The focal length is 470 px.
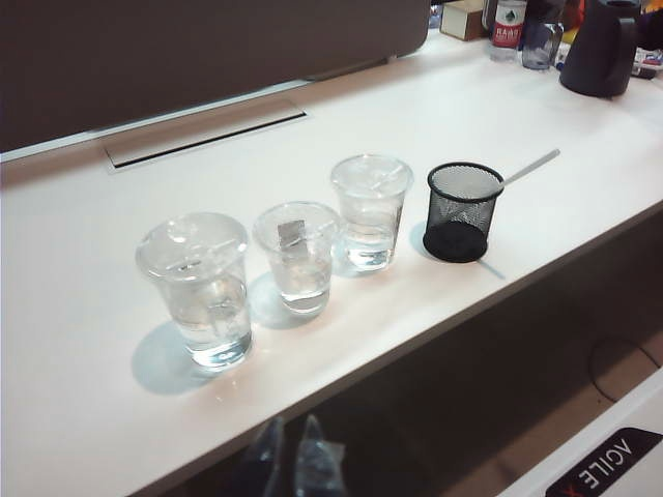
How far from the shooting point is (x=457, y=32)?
4.233ft

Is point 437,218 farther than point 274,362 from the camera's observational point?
Yes

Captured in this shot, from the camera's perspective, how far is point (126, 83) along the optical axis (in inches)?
33.81

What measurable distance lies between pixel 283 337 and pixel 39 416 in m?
0.244

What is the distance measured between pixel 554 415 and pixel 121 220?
111.8 cm

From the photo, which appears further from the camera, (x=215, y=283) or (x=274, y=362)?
(x=274, y=362)

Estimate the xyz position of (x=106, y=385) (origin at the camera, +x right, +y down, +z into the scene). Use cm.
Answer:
(-23.7, 13.8, 47.8)

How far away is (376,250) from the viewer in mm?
575

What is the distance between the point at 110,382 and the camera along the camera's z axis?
0.480 m

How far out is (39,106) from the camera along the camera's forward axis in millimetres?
805

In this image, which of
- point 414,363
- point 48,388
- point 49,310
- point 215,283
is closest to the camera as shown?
point 215,283

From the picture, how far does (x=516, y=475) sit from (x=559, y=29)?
3.363 ft

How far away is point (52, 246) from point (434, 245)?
0.520m

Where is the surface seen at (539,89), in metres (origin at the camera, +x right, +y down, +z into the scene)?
(0.431, -0.347, 1.024)

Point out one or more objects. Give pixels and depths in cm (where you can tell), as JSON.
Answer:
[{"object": "small cup", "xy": [297, 254], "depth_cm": 47.1}, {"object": "holder", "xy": [462, 207], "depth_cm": 55.8}, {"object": "dark jug", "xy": [599, 48], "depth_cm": 94.5}, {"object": "straw", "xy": [530, 167]}]

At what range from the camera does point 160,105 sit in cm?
91.5

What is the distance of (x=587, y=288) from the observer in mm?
1561

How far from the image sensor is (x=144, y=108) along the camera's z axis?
90.5cm
